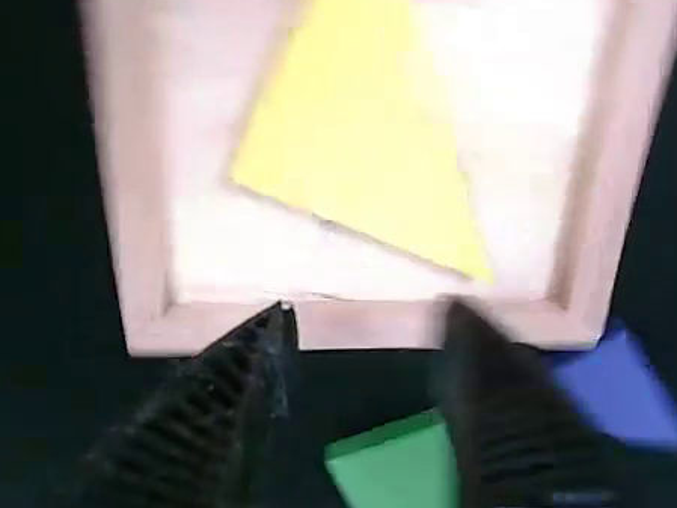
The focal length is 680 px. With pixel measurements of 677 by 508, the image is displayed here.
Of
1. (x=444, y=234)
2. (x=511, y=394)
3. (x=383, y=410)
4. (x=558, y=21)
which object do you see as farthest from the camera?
(x=383, y=410)

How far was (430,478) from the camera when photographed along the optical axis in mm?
194

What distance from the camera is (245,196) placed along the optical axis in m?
0.16

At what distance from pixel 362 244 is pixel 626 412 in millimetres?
91

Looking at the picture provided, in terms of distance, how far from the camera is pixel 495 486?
0.09 m

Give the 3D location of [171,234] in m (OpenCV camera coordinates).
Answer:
(-0.041, -0.005, 0.167)

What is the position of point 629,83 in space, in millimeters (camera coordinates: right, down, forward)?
(67, -39, 155)

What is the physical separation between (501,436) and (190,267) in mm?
99

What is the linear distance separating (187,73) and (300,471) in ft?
0.39

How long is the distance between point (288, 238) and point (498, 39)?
2.67 inches

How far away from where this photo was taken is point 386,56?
0.497ft

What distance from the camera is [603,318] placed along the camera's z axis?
175 mm

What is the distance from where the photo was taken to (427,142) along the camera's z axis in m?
0.16

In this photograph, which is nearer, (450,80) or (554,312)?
(450,80)

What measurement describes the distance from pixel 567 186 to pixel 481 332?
0.07 meters

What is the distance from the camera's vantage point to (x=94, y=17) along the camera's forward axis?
0.14 m

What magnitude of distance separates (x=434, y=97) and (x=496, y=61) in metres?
0.02

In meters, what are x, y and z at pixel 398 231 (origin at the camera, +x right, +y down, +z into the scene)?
(0.015, -0.006, 0.172)

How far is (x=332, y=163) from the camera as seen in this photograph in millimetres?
162

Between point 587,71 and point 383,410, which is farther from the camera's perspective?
point 383,410

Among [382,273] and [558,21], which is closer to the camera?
[558,21]

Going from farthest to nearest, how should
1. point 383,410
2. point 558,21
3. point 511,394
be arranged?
point 383,410 → point 558,21 → point 511,394

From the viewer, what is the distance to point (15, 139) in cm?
15.4
